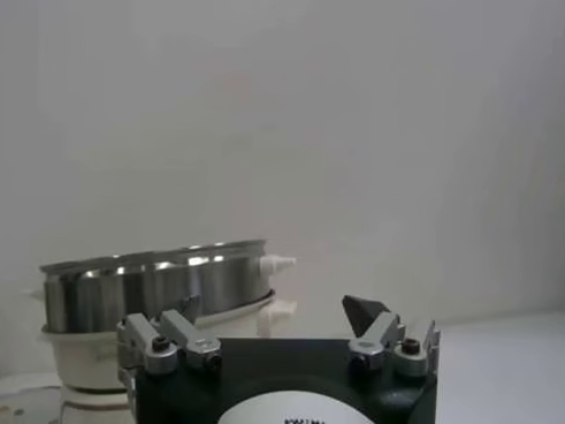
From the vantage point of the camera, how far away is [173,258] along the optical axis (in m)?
0.377

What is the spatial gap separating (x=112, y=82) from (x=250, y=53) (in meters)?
0.316

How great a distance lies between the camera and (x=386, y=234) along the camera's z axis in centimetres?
78.5

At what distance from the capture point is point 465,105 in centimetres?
78.2

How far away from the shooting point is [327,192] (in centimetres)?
79.0

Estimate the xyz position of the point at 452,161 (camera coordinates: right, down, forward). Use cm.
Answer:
(33.5, -9.9, 78.0)

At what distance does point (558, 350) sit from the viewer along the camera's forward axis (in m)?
0.566

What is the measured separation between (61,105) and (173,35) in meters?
0.303

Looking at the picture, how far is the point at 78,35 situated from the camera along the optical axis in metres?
0.835

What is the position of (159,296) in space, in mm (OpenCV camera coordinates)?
(-120, 82, 361)

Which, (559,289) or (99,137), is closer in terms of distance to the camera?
(559,289)

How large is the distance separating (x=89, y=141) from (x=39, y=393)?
1.697 feet

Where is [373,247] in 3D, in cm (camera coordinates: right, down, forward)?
(18.2, 7.1, 78.6)

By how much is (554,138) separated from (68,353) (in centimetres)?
88.2

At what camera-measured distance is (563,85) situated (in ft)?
2.516

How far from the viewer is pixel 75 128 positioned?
32.86 inches

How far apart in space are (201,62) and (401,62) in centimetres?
41.3

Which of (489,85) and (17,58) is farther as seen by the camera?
(17,58)

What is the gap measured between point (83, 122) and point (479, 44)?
0.850m

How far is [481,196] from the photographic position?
77.7cm
